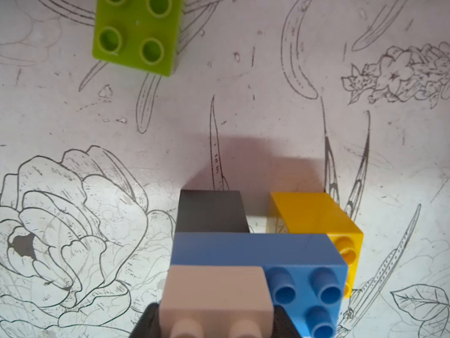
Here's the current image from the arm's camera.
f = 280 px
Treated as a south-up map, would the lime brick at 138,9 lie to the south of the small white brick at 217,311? yes
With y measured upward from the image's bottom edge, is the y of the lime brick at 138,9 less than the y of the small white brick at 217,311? no
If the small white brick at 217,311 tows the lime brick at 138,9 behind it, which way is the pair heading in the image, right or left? right
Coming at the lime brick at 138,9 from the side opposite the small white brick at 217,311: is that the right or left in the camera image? left
